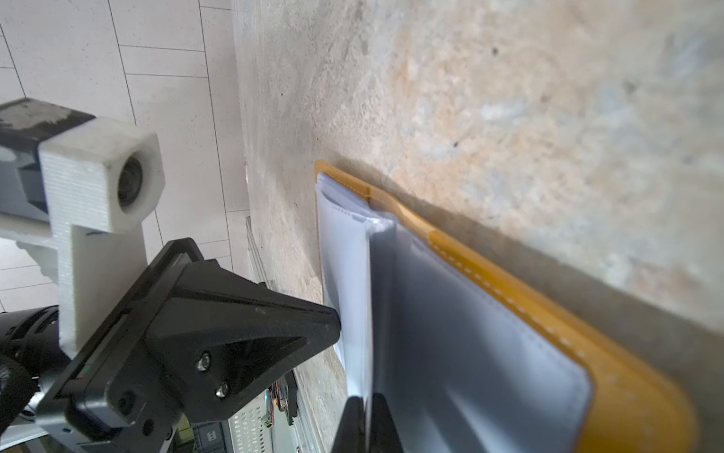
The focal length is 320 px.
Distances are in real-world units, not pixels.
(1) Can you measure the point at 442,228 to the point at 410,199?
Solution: Straight line: 1.8 centimetres.
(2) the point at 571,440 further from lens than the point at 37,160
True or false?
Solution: False
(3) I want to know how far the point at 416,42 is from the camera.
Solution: About 9.5 centimetres.
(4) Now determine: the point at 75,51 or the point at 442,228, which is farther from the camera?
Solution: the point at 75,51
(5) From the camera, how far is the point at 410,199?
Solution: Somewhere near 10.8 centimetres.
